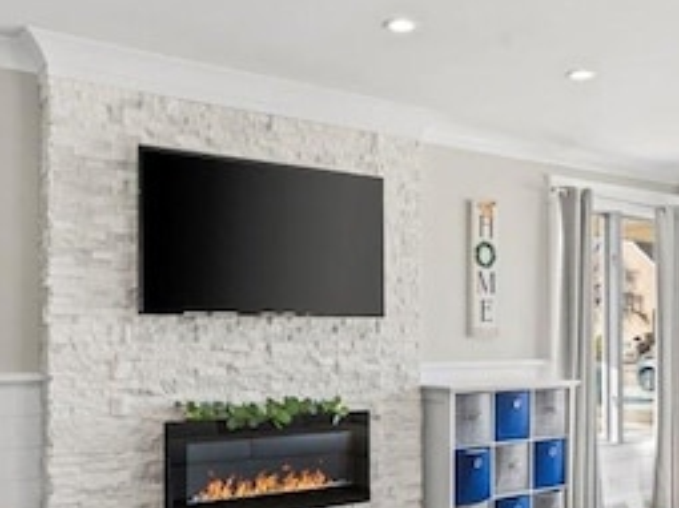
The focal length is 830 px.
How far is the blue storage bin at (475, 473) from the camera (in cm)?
460.5
